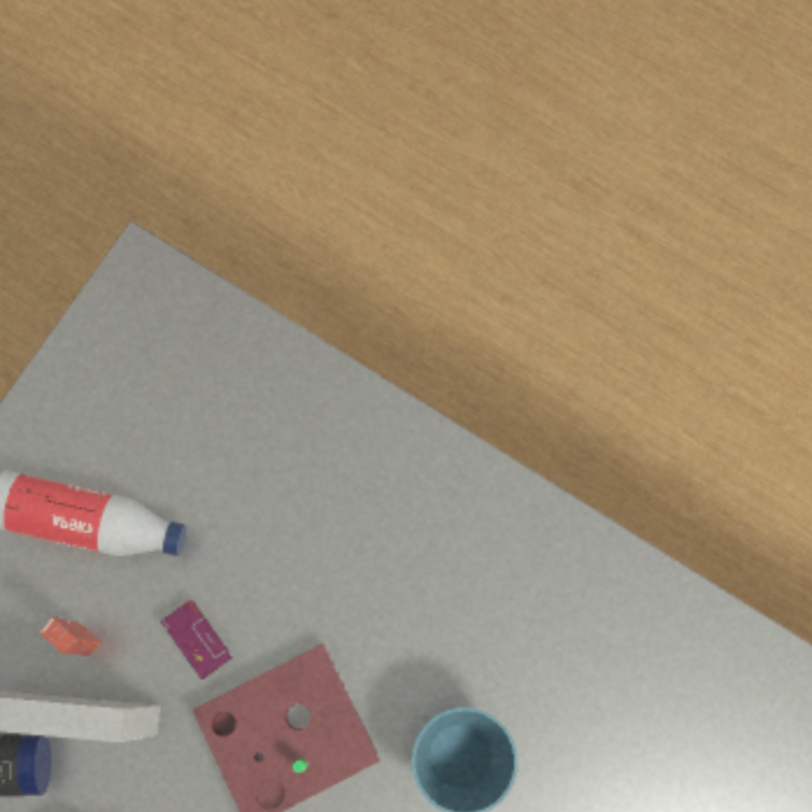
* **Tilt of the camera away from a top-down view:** 12°
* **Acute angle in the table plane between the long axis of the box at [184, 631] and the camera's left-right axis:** 54°
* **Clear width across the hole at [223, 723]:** 2.2 centimetres
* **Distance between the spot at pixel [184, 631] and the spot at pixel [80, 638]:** 9.9 centimetres
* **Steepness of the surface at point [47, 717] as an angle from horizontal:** 0°
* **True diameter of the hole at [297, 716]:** 2.2 centimetres
